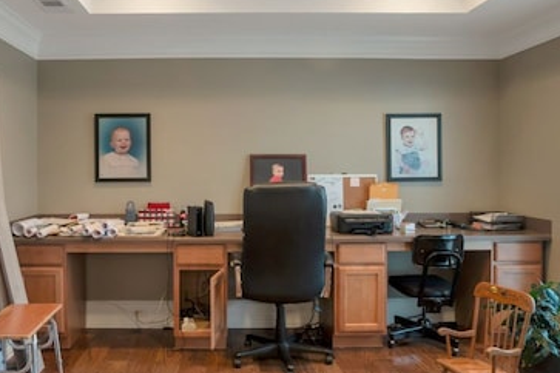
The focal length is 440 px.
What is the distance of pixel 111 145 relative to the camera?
3740 millimetres

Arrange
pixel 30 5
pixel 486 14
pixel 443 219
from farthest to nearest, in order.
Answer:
pixel 443 219, pixel 486 14, pixel 30 5

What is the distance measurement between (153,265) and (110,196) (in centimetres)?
73

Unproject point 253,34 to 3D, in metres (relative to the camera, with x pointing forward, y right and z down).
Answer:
(3.77, -0.24, -1.31)

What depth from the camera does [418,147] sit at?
4.19 metres

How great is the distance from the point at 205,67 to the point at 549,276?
3198mm

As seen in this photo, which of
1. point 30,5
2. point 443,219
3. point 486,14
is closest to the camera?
point 30,5

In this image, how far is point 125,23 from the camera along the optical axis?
334cm

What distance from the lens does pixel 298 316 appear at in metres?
4.00

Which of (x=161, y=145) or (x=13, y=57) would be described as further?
(x=161, y=145)

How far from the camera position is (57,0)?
9.18 ft

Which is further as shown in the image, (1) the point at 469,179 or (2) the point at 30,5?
(1) the point at 469,179

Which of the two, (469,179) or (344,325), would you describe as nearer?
(344,325)

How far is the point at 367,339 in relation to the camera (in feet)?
11.9

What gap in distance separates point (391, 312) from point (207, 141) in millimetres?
2234

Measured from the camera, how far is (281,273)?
9.91 ft

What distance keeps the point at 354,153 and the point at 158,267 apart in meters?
2.02

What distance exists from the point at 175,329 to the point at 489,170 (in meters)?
3.10

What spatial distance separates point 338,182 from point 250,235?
1335mm

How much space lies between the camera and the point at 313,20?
11.4 feet

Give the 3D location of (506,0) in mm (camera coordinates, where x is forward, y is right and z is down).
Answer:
(3249, 1522, -1281)

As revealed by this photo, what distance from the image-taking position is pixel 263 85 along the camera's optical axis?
12.9 ft

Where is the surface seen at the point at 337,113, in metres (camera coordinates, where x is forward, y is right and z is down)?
(4.06, 0.49, -0.66)
